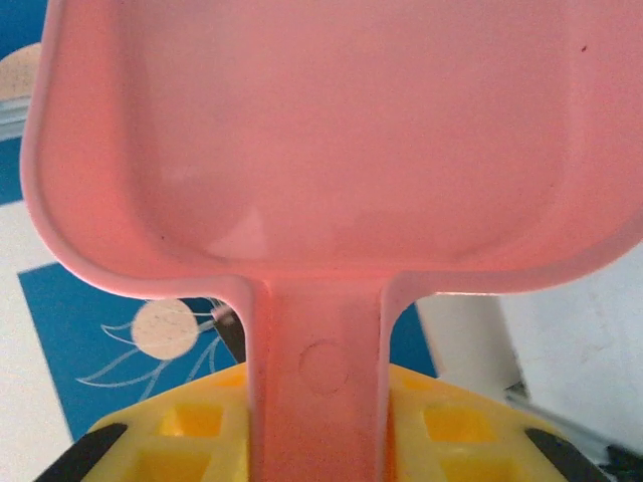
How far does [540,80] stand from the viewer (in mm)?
110

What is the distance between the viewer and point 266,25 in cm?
12.1

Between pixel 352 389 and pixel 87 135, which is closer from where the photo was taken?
pixel 352 389

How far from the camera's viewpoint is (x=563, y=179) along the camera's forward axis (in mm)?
106

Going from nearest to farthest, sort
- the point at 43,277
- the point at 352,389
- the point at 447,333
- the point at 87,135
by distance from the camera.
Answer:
the point at 352,389, the point at 87,135, the point at 43,277, the point at 447,333

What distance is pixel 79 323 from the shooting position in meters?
0.62

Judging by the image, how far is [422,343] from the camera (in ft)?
2.42

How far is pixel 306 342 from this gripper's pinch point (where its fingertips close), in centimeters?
2.8

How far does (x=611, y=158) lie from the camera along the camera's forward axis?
0.301ft

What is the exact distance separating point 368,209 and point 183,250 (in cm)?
5.4

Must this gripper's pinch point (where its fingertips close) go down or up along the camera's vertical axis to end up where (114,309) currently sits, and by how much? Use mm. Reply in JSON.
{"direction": "down", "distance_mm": 78}

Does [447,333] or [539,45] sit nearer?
[539,45]

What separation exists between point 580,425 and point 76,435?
78.7 cm

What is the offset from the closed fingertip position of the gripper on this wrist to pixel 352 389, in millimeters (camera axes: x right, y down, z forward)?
(4, -7, -24)

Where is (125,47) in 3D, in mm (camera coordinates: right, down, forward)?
(-58, -57, 116)

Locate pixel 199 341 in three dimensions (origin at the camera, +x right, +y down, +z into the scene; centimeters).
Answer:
(-20.1, 16.9, 66.0)

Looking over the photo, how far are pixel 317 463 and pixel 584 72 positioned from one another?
0.12 metres

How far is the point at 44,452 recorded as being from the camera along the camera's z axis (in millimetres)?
602

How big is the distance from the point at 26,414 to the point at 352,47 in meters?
0.74

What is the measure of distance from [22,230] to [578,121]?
743mm

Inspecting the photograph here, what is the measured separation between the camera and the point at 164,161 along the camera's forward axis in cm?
11.7

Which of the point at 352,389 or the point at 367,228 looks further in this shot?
the point at 367,228

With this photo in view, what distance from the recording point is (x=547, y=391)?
2.161ft

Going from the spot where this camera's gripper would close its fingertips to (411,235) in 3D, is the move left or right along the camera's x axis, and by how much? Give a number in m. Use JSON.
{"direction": "right", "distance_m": 0.025}

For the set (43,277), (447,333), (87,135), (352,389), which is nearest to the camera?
(352,389)

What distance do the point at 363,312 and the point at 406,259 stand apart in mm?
45

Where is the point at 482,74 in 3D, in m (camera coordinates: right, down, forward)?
(0.047, -0.048, 0.112)
